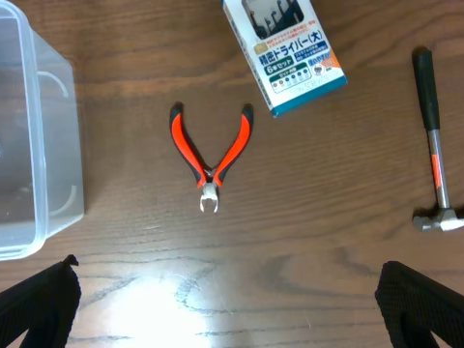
After trading the spots of the hammer at (446, 221) and the pliers at (210, 178), which way would the hammer at (446, 221) have moved in the picture, right or left?
A. left B. right
Answer: A.
If the image were rotated 180 degrees, which side of the hammer at (446, 221) would the pliers at (210, 178) be on, left or right?
A. right B. left
Answer: A.
